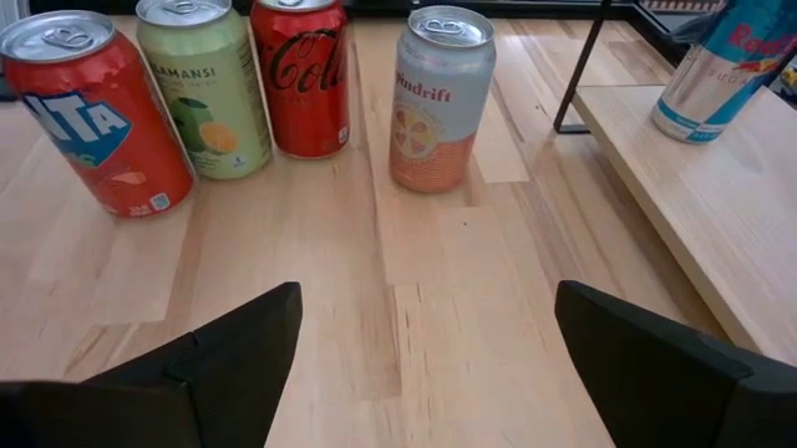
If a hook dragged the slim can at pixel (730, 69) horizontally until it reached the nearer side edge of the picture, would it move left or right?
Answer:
right
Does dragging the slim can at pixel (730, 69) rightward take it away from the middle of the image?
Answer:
yes
